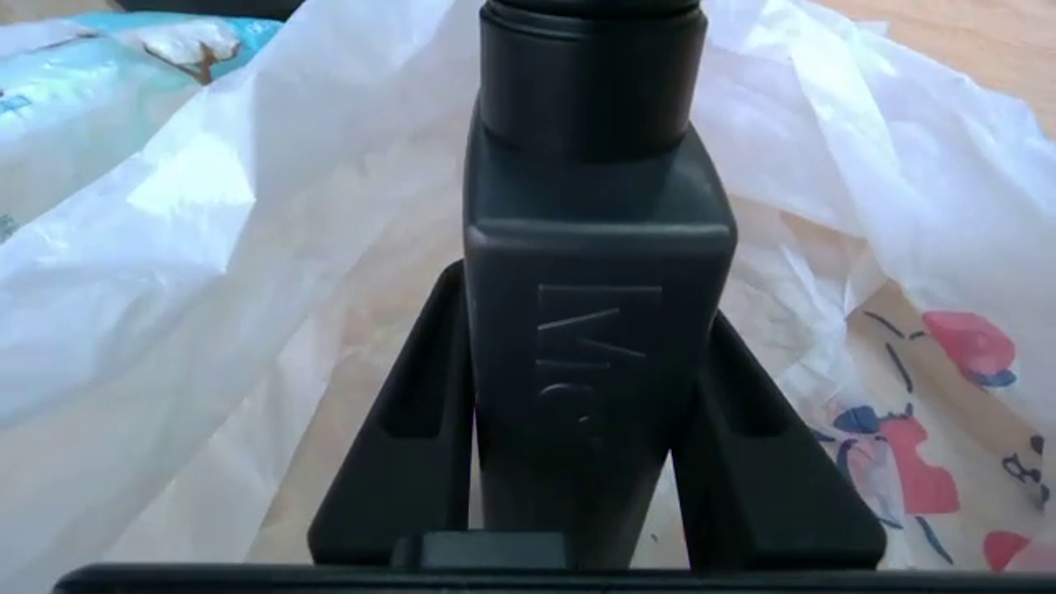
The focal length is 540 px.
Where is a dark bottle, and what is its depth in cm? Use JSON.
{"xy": [603, 231], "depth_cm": 6.5}
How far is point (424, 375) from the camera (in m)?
0.089
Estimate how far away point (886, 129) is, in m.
0.167
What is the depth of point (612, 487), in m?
0.099
